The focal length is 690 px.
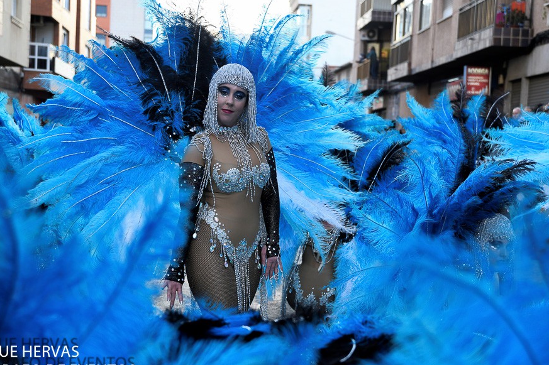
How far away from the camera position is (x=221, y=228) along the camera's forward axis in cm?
293

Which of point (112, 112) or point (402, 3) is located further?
point (402, 3)

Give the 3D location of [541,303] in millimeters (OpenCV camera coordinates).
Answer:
(325, 148, 841)

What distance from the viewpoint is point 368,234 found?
207 cm

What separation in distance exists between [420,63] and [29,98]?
14.0m

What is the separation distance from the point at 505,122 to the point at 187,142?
8.79 ft

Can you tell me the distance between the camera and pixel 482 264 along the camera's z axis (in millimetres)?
965

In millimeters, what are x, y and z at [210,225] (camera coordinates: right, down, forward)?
(-275, 183, 2934)

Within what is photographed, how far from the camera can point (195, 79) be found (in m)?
3.52

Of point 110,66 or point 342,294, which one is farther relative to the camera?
point 110,66

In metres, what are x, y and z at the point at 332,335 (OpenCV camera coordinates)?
(0.11, 0.29, 1.31)

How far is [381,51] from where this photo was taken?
31414mm

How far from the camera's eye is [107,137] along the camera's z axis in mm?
3487

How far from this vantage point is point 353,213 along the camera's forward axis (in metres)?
2.65

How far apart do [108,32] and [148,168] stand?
0.83 meters

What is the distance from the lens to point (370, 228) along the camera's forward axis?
202 cm

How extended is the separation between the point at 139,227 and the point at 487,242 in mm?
937

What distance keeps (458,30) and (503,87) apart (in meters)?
2.52

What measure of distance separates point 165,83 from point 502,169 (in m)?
1.69

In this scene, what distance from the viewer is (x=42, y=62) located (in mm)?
26622

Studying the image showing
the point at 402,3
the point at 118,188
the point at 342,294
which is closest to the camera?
the point at 342,294

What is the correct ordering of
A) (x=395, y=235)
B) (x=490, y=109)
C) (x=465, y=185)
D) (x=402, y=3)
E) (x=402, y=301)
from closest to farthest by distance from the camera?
(x=402, y=301)
(x=395, y=235)
(x=465, y=185)
(x=490, y=109)
(x=402, y=3)

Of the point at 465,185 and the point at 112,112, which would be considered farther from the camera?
the point at 112,112
